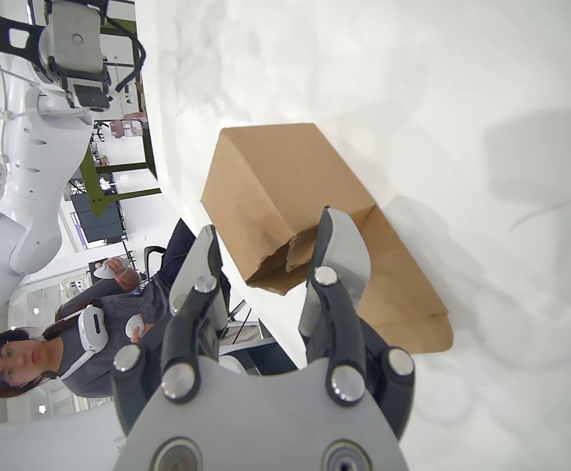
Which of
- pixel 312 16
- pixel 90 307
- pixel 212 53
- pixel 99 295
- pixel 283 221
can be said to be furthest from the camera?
pixel 99 295

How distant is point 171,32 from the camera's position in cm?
29.0

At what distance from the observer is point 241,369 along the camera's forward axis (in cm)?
44.4

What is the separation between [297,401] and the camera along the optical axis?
0.056m

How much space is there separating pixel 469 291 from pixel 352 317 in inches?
4.17

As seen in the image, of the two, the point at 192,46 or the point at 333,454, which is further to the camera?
the point at 192,46

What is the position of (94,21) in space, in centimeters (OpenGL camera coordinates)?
(-17.0, 19.1, -15.9)

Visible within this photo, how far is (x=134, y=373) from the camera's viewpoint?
60 millimetres

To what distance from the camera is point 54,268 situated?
4.421 metres

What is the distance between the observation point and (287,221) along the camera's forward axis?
11.6 centimetres

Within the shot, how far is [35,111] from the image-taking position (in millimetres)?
233

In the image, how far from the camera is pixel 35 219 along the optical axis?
32.2cm

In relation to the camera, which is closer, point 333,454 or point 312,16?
point 333,454

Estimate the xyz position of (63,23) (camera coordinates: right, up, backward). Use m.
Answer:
(-0.187, 0.179, -0.144)

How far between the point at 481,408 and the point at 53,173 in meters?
0.562

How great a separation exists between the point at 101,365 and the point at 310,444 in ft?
3.247

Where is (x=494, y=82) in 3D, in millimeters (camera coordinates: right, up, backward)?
(96, 69, -93)

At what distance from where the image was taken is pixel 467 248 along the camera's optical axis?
0.126 metres

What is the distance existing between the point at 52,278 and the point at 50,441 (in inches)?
253.74

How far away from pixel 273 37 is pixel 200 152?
0.706 feet

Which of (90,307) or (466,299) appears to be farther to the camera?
(90,307)

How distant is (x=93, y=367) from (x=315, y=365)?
99.3cm

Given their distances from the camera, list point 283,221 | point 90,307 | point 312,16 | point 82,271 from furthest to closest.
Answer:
point 82,271 → point 90,307 → point 312,16 → point 283,221
